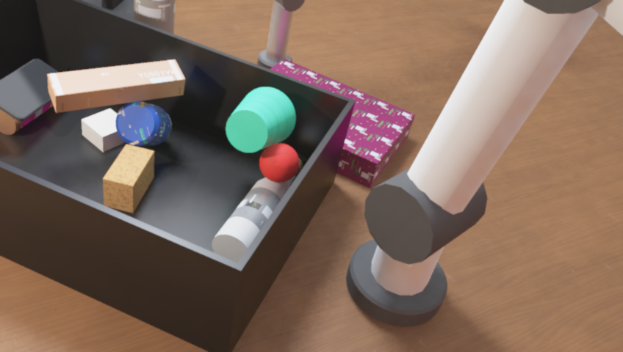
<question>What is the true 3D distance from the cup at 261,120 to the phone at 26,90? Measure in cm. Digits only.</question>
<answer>40.9</answer>
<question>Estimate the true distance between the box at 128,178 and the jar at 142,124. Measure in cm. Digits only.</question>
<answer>10.0</answer>
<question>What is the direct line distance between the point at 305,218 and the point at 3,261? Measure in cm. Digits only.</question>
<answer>41.9</answer>
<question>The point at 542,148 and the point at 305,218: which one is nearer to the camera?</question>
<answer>point at 305,218</answer>
